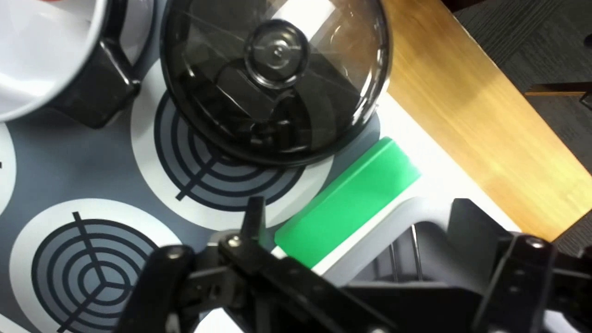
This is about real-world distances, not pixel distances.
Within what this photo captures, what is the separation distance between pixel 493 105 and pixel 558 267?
71.2cm

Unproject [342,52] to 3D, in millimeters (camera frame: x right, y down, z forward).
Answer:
(25, -61, 178)

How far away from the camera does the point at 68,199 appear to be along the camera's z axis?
0.676ft

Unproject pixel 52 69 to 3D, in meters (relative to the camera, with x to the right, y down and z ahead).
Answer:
(-0.132, -0.054, 0.184)

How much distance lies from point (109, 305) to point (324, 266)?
14.6 cm

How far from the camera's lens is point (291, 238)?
0.197 m

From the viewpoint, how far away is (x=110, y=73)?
0.134 m

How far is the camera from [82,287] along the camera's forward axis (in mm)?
222

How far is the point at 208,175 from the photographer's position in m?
0.204

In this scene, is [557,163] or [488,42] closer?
[557,163]

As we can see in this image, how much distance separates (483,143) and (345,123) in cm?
67.3

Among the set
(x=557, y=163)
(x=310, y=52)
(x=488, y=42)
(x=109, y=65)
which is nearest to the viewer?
(x=109, y=65)

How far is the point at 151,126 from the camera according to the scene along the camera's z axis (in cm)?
19.5

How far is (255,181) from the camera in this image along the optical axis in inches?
8.11

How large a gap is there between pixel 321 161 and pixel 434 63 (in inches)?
23.34

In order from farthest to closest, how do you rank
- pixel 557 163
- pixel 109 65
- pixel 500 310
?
pixel 557 163
pixel 109 65
pixel 500 310

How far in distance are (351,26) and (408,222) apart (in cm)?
12.0

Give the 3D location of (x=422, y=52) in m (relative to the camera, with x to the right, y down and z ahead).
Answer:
(0.253, -0.233, 0.681)

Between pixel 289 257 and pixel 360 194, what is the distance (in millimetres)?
101

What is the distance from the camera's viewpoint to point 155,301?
8.7cm

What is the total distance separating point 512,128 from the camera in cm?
73.4

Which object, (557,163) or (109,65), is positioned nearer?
(109,65)

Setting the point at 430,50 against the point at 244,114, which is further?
the point at 430,50
